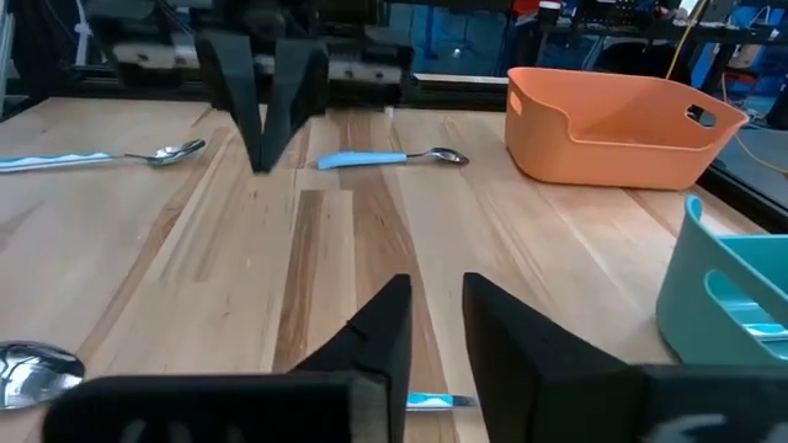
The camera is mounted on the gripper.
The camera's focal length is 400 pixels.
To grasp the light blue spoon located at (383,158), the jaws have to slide left.
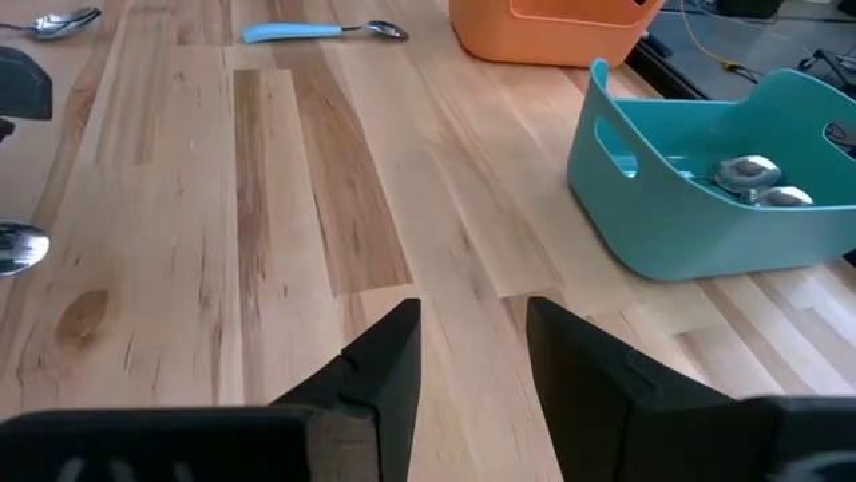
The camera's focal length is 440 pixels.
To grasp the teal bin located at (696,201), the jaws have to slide right.
